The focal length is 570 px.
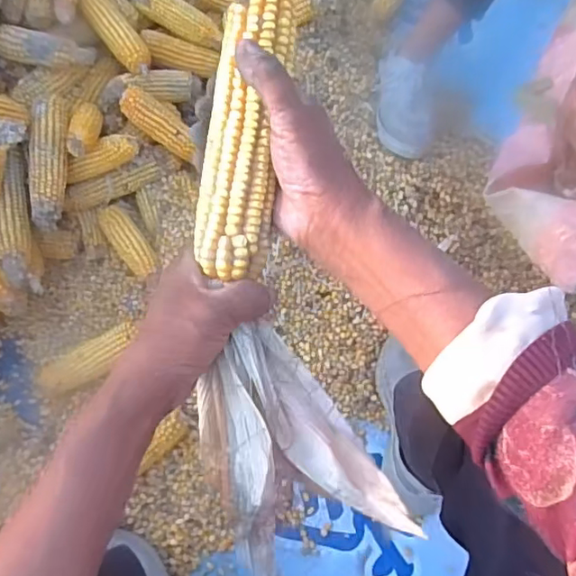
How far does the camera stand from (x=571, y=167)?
0.716 m

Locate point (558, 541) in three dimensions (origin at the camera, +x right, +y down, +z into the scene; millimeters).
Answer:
(135, 126, 286)

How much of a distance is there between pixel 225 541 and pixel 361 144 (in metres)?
0.576

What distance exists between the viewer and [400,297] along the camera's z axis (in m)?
0.319

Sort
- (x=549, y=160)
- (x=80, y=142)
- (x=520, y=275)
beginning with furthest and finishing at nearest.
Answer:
1. (x=520, y=275)
2. (x=80, y=142)
3. (x=549, y=160)

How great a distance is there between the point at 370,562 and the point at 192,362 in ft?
1.655

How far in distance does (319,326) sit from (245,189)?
48.5cm

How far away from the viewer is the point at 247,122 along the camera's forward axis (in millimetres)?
336

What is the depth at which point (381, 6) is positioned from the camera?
99.7cm

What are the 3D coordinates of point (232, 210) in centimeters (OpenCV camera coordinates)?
(-3.4, -4.6, 34.0)

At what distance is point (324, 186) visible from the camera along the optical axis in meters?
0.319

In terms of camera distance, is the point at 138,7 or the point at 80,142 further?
the point at 138,7

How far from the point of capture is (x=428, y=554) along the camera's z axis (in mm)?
707

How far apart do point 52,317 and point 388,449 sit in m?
0.521

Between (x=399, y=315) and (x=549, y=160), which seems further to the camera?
(x=549, y=160)

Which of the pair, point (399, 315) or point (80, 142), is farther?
point (80, 142)

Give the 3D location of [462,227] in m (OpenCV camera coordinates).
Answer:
(0.244, -0.084, 0.802)

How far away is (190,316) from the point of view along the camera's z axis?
32.3cm

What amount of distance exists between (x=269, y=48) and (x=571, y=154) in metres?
0.528

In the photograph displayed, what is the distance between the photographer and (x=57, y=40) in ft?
2.455

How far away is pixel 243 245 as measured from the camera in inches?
13.36

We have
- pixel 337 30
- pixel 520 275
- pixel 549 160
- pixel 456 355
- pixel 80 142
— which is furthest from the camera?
pixel 337 30

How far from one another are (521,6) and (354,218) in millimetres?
887
